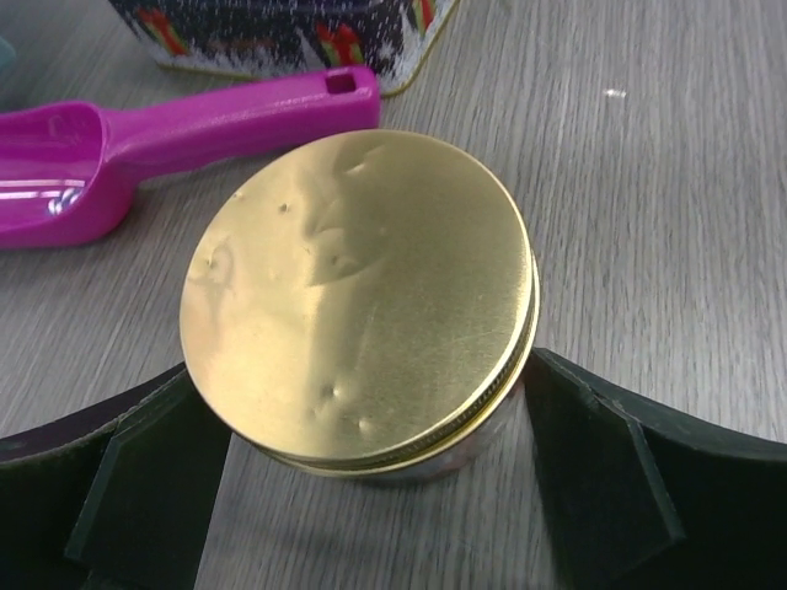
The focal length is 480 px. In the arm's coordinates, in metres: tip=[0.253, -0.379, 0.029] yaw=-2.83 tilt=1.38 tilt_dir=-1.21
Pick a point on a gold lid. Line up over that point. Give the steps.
Gold lid: pixel (357, 301)
Going straight down, the gripper lands at: (383, 356)
Offset right in the picture ≈ 0.008 m (as if seen from straight overhead; perspective puts the point's pixel left of the landing spot)
Offset up in the picture ≈ -0.008 m (as if seen from straight overhead; perspective puts the point's pixel above the landing spot)
Picture right, in the arm's axes = (cos(yaw), sin(yaw)) = (cos(-2.83), sin(-2.83)) = (-0.952, -0.307)
Picture up, in the arm's axes = (-sin(yaw), cos(yaw)) = (0.307, -0.952)
Move = offset right × picture right + offset up × picture up = 0.008 × (-0.952, -0.307) + (-0.008) × (0.307, -0.952) = (-0.010, 0.005) m
Goal = tip + move = (0.253, -0.379) + (-0.010, 0.005) = (0.243, -0.374) m
Distance to move = √((-0.010)² + 0.005²) = 0.011 m
Lined up before moving (within 0.02 m)? 0.011 < 0.02, so yes
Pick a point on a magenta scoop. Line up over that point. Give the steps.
Magenta scoop: pixel (75, 159)
Going straight down, the gripper lands at: (383, 356)
Offset right in the picture ≈ -0.142 m
Offset up in the picture ≈ 0.105 m
Picture right, in the arm's axes = (cos(yaw), sin(yaw)) = (cos(-2.83), sin(-2.83)) = (-0.952, -0.307)
Picture up, in the arm's axes = (-sin(yaw), cos(yaw)) = (0.307, -0.952)
Move = offset right × picture right + offset up × picture up = -0.142 × (-0.952, -0.307) + 0.105 × (0.307, -0.952) = (0.167, -0.056) m
Goal = tip + move = (0.253, -0.379) + (0.167, -0.056) = (0.420, -0.435) m
Distance to move = √(0.167² + (-0.056)²) = 0.176 m
Lined up before moving (within 0.02 m)? 0.176 ≥ 0.02, so no
